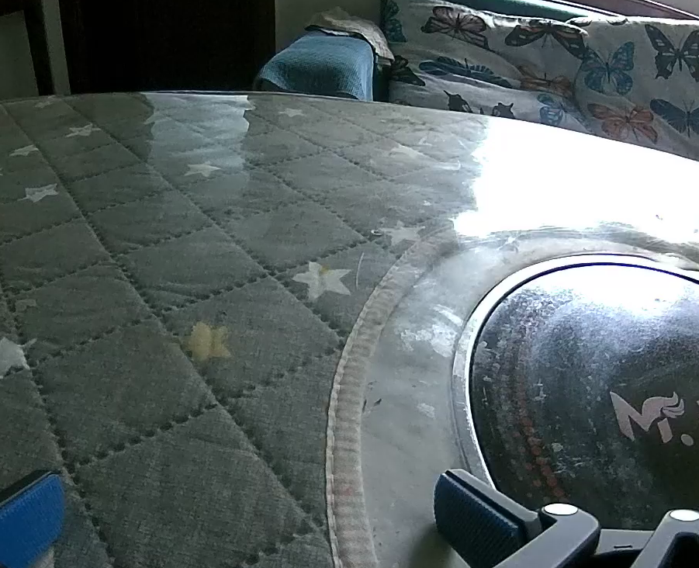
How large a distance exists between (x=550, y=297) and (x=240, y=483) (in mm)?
167

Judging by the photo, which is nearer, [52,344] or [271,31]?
[52,344]

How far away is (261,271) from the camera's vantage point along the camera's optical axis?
0.815 feet

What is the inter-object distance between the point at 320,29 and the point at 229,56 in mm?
715

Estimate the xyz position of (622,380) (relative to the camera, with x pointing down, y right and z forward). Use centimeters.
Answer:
(3.6, 11.1, 21.2)

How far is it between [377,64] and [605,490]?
154.1 centimetres

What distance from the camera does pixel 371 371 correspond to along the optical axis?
0.20m

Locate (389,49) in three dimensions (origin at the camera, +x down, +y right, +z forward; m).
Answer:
(-0.694, 0.138, 1.614)

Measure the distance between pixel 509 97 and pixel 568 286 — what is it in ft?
4.65

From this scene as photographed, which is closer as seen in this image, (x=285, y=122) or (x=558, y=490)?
(x=558, y=490)

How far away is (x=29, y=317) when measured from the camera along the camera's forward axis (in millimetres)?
210

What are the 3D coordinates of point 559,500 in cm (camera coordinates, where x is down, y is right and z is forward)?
(6.5, 6.8, 16.3)

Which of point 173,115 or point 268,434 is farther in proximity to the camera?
point 173,115

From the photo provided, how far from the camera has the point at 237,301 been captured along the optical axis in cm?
22.9

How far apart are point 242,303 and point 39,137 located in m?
0.30

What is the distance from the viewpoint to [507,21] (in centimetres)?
157.5

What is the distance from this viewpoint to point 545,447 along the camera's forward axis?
0.18m

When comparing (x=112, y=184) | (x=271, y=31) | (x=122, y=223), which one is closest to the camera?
(x=122, y=223)

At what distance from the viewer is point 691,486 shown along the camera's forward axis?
16.8 cm

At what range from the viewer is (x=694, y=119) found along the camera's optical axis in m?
1.55

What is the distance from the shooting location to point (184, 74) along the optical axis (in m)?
2.21

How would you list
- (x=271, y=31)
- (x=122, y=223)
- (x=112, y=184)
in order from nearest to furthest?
(x=122, y=223), (x=112, y=184), (x=271, y=31)

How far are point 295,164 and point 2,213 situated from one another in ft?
0.59
